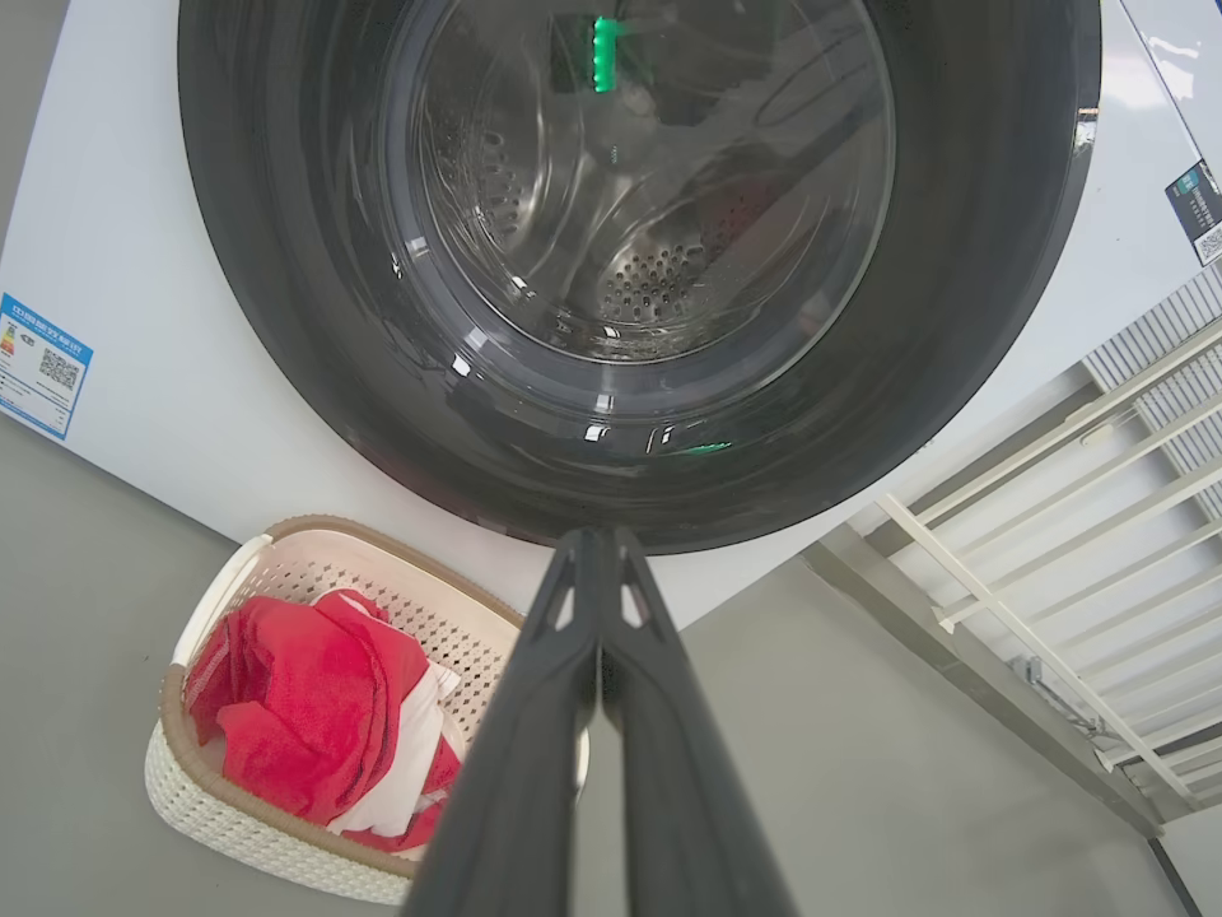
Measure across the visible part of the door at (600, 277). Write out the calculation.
Real size ≈ 48.8 cm
Endpoints: (227, 277), (1049, 277)
Size in the image = 1049 - 227 = 822 px
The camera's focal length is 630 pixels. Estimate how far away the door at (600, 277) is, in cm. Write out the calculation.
Distance from the camera = focal length · real size / size in the image = 630 · 48.8 / 822 = 37.4 cm
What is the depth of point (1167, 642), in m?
1.49
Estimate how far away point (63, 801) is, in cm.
37.7
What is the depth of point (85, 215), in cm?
40.3
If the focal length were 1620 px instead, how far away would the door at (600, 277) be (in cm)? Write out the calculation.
Distance from the camera = focal length · real size / size in the image = 1620 · 48.8 / 822 = 96.2 cm
